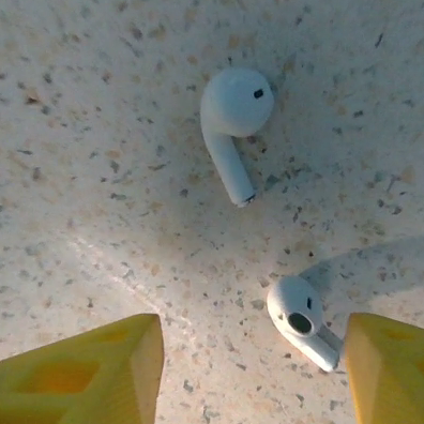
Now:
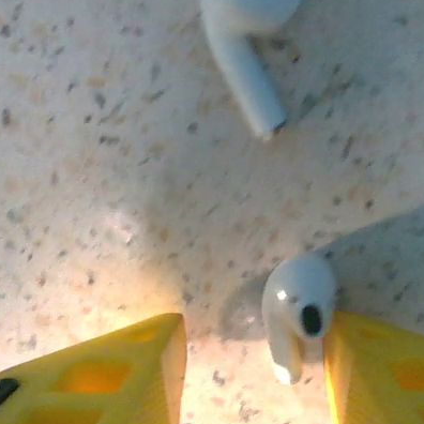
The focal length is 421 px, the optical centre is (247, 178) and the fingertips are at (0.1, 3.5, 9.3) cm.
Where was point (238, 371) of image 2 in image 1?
[203, 380]
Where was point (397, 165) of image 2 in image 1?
[331, 228]
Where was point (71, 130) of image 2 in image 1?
[88, 187]
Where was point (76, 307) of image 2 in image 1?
[74, 326]
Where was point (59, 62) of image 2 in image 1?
[86, 137]
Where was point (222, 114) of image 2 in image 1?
[207, 184]
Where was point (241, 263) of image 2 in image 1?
[213, 295]
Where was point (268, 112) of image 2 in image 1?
[241, 188]
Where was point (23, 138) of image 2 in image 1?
[47, 190]
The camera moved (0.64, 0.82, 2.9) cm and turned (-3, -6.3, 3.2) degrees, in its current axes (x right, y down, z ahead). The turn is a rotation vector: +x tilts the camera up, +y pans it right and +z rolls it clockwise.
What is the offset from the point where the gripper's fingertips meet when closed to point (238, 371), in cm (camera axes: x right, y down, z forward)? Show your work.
Match in image 1: (203, 380)
Lens distortion: small
With the camera's turn undone = (203, 380) rotated by (3, 6.3, -3.2) degrees = (260, 354)
Shift in x = 260 - 238 = 22 px
Pixels from centre = 260 - 247 = 13 px
Depth = (focal length * move right - pixels from centre * move ahead) / shift = (421 * 0.64 - 13 * 2.9) / 22 = (269.44 - 37.7) / 22 = 231.74 / 22 = 10.5 cm
Right of the camera = (x - centre x) * depth / focal length = (238 - 247) * 10.5 / 421 = -0.2 cm
Down from the camera = (y - centre y) * depth / focal length = (371 - 178) * 10.5 / 421 = 4.8 cm
Offset = (right, down, depth) - fingertips = (-0.2, 4.8, 10.5) - (0.1, 3.5, 9.3) = (-0.3, 1.3, 1.2) cm
Between the fingers? maybe
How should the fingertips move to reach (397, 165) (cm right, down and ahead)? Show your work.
Match in image 1: (331, 228)
Lens distortion: small
With the camera's turn undone = (331, 228) rotated by (3, 6.3, -3.2) degrees = (382, 201)
Shift in y = 201 - 165 = 36 px
Pixels from centre = 201 - 178 = 23 px
Depth = (focal length * move down - pixels from centre * move ahead) / shift = (421 * 0.82 - 23 * 2.9) / 36 = (345.22 - 66.7) / 36 = 278.52 / 36 = 7.7 cm
Right of the camera = (x - centre x) * depth / focal length = (397 - 247) * 7.7 / 421 = 2.7 cm
Down from the camera = (y - centre y) * depth / focal length = (165 - 178) * 7.7 / 421 = -0.2 cm
Offset = (right, down, depth) - fingertips = (2.7, -0.2, 7.7) - (0.1, 3.5, 9.3) = (2.6, -3.7, -1.6) cm
Between the fingers? no
